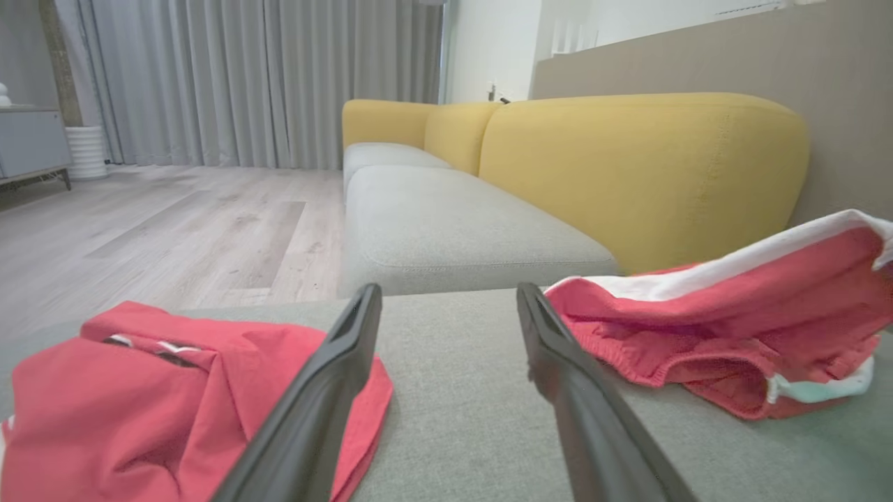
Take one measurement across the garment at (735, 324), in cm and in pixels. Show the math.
True span ≈ 11.9 cm
Opposite edges: (719, 258), (758, 418)
Apparent span = sqrt((758 - 719)^2 + (418 - 258)^2) = 165 px
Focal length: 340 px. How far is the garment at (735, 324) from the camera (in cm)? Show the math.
Depth = focal length * true span / apparent span = 340 * 11.9 / 165 = 24.5 cm
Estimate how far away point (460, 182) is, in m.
1.174
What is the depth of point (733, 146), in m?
0.598
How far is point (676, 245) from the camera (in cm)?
67.8
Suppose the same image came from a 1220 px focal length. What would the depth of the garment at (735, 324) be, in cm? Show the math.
Depth = focal length * true span / apparent span = 1220 * 11.9 / 165 = 88.0 cm
